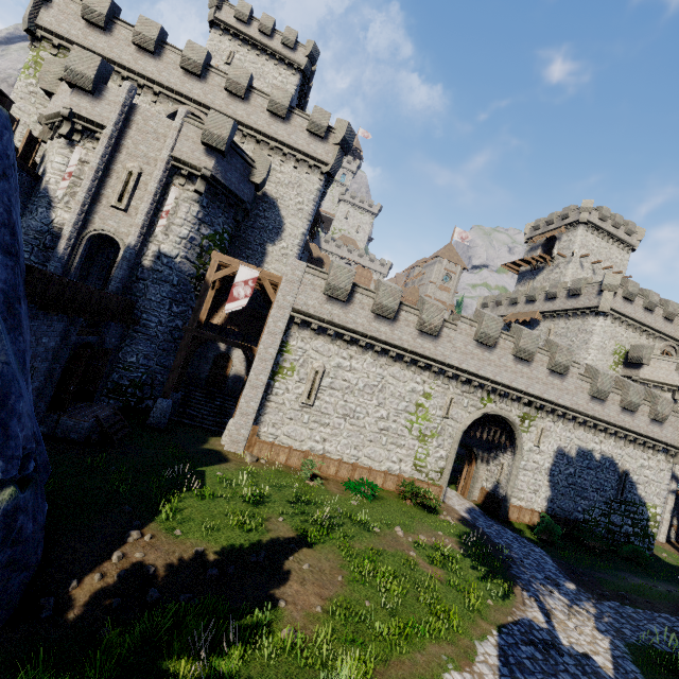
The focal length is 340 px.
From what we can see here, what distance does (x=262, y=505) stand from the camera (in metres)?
12.9

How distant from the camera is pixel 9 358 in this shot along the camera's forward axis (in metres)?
6.19

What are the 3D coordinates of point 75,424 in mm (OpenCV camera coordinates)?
(-10265, 3325, 13219)

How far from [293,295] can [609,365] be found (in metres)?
34.5

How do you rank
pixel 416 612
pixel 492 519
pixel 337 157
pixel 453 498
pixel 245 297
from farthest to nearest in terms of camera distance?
pixel 337 157, pixel 453 498, pixel 492 519, pixel 245 297, pixel 416 612

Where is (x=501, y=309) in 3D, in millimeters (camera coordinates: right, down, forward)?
(23158, -4328, 48594)

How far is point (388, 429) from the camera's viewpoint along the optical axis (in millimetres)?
20516

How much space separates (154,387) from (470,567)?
18691 millimetres

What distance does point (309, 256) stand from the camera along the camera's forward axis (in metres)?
61.1

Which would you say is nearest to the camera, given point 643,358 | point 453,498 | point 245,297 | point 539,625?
point 539,625

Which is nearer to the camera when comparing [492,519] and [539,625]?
[539,625]

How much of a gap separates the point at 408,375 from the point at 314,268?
8.56 metres

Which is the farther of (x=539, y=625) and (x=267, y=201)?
(x=267, y=201)

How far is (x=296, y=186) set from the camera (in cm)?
2522

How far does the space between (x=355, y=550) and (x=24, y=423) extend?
10671 millimetres

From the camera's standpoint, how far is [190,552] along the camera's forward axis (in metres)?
9.07

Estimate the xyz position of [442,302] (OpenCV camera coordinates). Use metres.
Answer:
(20.28, -7.18, 66.56)

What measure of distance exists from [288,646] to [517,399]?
20639mm

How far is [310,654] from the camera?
23.8 feet

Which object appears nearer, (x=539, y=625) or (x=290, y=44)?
(x=539, y=625)

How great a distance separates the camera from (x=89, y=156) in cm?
1838

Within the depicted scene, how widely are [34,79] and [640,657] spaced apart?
40688 millimetres

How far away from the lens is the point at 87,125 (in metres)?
18.0
